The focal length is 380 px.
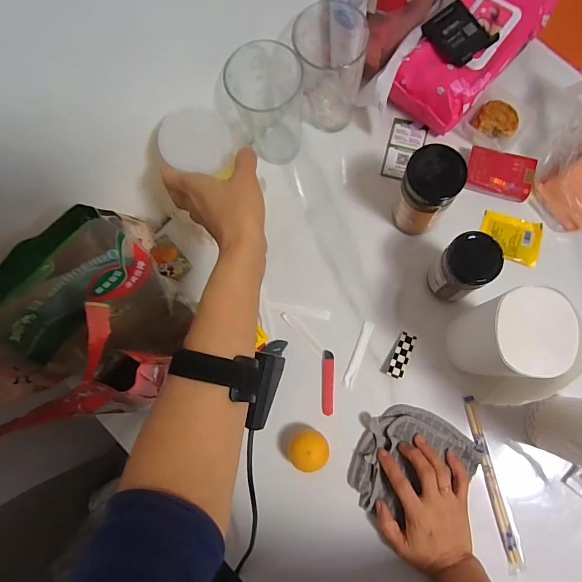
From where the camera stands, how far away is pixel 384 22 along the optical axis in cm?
46.1

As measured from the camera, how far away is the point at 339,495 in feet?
1.488

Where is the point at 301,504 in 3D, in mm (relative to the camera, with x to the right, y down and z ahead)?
(14, 266, 458)

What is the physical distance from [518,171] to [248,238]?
38.8cm

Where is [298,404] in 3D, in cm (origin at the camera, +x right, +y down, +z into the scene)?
(1.1, 14.7, 48.1)

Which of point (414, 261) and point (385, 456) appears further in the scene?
point (414, 261)

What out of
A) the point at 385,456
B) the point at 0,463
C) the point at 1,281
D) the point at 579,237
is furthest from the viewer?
the point at 0,463

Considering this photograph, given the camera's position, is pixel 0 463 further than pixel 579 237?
Yes

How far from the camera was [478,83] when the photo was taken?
47.0 centimetres

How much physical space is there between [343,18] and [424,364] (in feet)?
1.384

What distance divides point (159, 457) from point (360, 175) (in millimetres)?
426

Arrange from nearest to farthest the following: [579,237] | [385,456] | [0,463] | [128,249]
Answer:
[128,249], [385,456], [579,237], [0,463]

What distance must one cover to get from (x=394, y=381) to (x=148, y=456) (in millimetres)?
306

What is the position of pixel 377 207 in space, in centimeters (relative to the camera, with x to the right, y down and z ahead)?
(12.0, -11.1, 51.9)

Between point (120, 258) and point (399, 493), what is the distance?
0.387 m

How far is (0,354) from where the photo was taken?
404 mm

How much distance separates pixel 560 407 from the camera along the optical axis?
378 mm

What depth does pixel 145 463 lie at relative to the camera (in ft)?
0.857

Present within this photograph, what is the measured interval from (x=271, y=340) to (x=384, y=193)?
0.251 metres

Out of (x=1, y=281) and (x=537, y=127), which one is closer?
(x=1, y=281)

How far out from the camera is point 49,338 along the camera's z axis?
41.6cm

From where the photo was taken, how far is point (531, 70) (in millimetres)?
529

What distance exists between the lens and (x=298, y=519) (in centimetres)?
45.4
